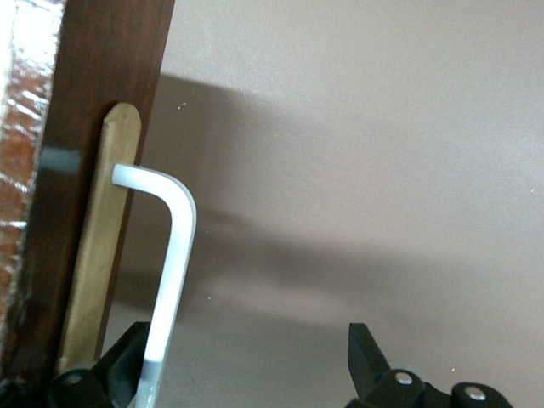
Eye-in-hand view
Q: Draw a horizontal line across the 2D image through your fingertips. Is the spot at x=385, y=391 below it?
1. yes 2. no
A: 1
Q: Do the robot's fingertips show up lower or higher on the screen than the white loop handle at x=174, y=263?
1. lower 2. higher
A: 1
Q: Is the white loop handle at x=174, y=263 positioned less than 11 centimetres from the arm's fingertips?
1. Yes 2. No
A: 1
